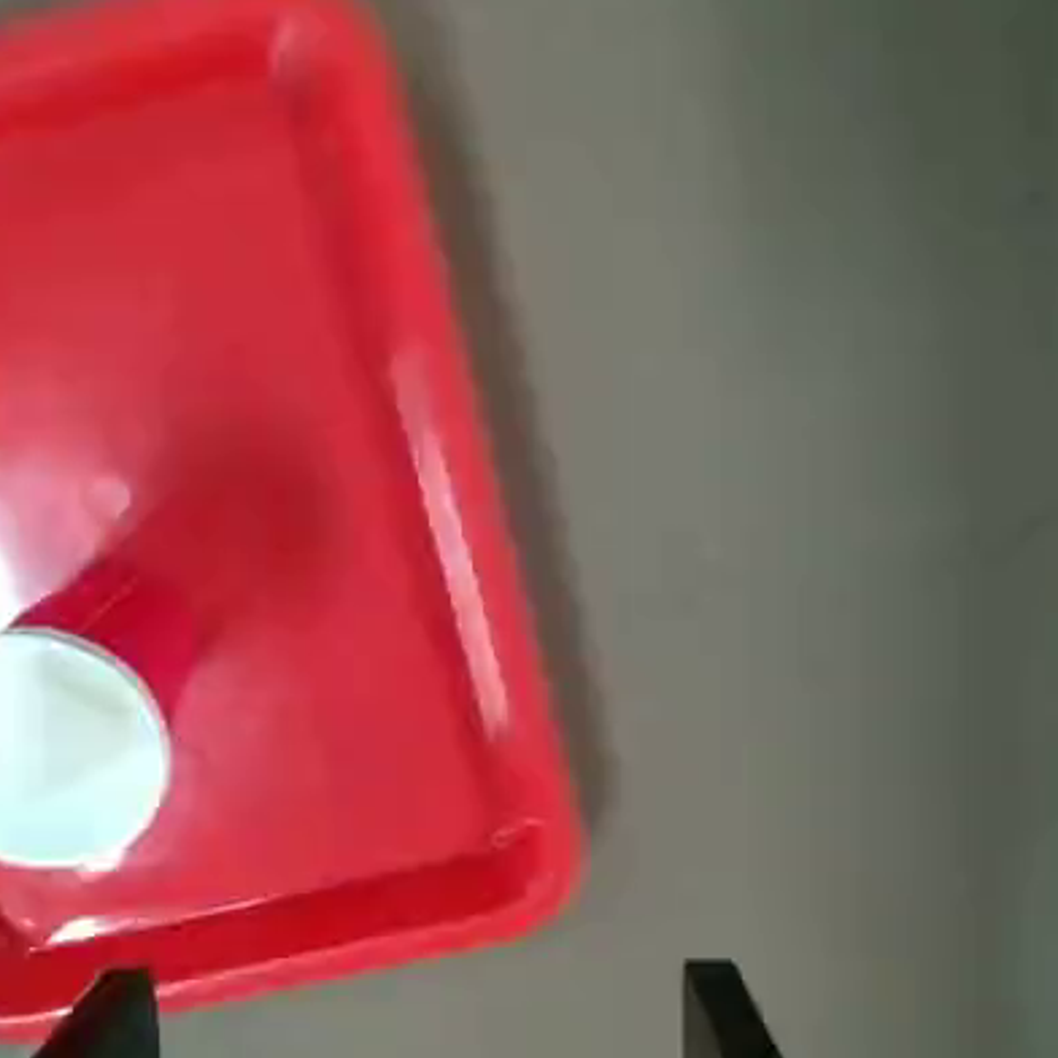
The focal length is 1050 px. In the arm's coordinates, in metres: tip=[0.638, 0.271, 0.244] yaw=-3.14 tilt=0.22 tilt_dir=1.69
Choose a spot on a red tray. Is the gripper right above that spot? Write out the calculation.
Red tray: pixel (66, 268)
Where the gripper would land: (446, 566)
Gap right in the image: about -0.123 m
Gap up in the image: about 0.101 m
Image right, in the arm's axes = (cos(yaw), sin(yaw)) = (cos(-3.14), sin(-3.14)) = (-1.000, -0.002)
Image up, in the arm's axes = (-sin(yaw), cos(yaw)) = (0.002, -1.000)
Move = gap right * image right + gap up * image up = -0.123 * (-1.000, -0.002) + 0.101 * (0.002, -1.000) = (0.123, -0.101) m
New position = tip + move = (0.638, 0.271) + (0.123, -0.101) = (0.761, 0.170) m
Distance to move = sqrt(0.123^2 + (-0.101)^2) = 0.159 m
Lined up (within 0.02 m)? 0.159 >= 0.02, so no
